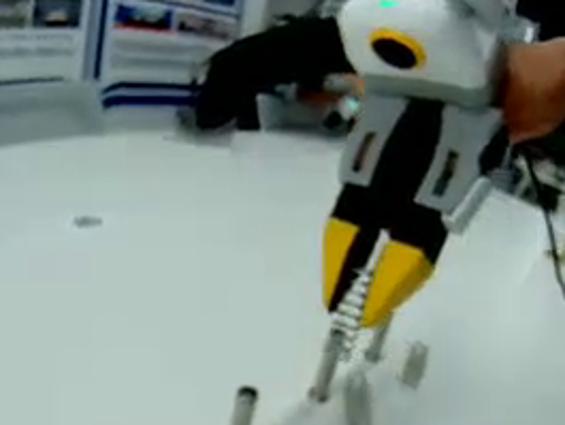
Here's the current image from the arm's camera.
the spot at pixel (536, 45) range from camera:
24.0 cm
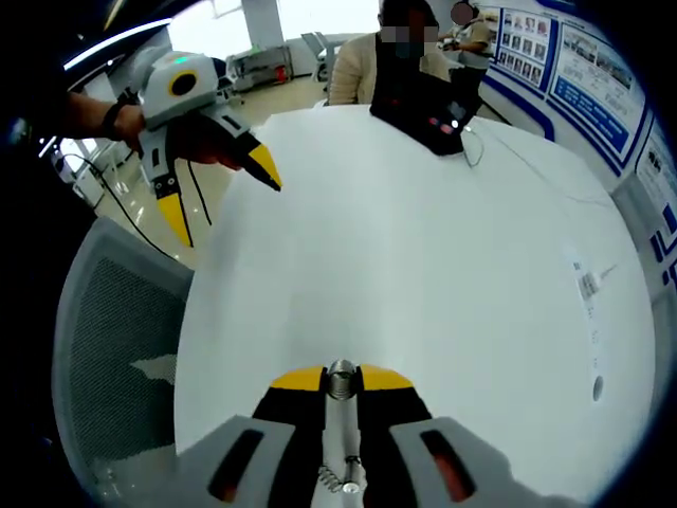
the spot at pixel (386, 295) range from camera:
22.4 cm
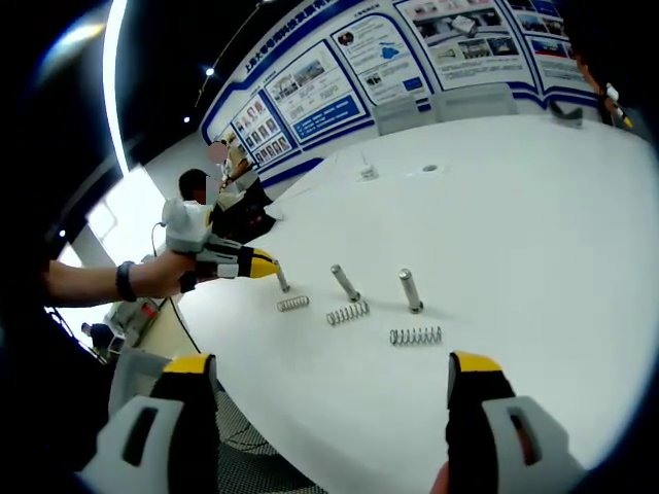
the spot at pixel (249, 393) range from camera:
22.6 cm
